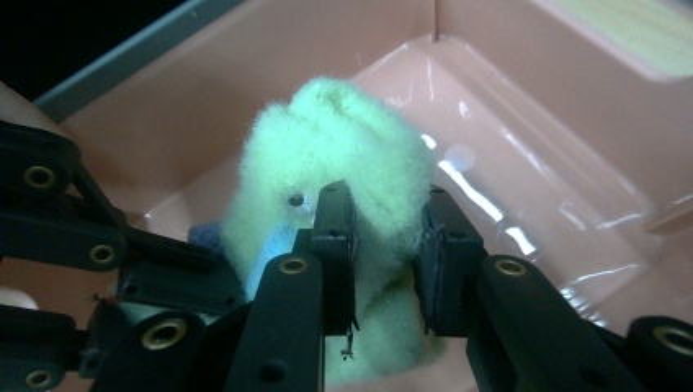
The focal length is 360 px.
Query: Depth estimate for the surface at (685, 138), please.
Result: 12.9 centimeters from the camera.
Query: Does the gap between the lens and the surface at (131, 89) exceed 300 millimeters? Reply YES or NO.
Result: NO.
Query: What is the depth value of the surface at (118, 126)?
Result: It's about 17.1 centimeters away.
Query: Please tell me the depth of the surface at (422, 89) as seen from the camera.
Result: I'd say 20.9 centimeters.
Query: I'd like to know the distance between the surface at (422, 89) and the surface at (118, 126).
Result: It comes to 16.2 centimeters.
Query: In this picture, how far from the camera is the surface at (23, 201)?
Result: About 7.9 centimeters from the camera.
